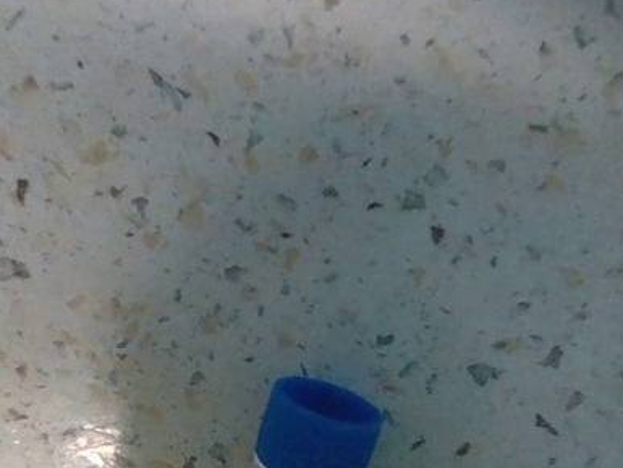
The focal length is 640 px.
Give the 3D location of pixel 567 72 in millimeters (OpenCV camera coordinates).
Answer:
(33, -21, 87)

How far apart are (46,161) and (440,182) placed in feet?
0.182

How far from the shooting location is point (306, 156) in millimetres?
89

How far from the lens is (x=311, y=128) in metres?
0.088

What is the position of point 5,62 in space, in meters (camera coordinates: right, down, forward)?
(-0.043, -0.024, 0.088)

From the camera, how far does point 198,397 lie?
3.61 inches

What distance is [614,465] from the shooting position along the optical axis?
91 mm

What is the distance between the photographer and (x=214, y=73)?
0.289 feet

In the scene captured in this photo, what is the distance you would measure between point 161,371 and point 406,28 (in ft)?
0.193

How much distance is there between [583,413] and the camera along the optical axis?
0.298 ft

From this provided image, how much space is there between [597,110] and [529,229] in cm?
1.7

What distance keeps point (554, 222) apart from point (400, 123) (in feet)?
0.081

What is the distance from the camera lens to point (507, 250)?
0.089 m

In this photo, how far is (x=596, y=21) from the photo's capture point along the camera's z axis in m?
0.087

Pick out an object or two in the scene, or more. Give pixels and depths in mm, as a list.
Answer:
- speckled tabletop (63, 144): 89 mm
- blue cap (309, 460): 80 mm
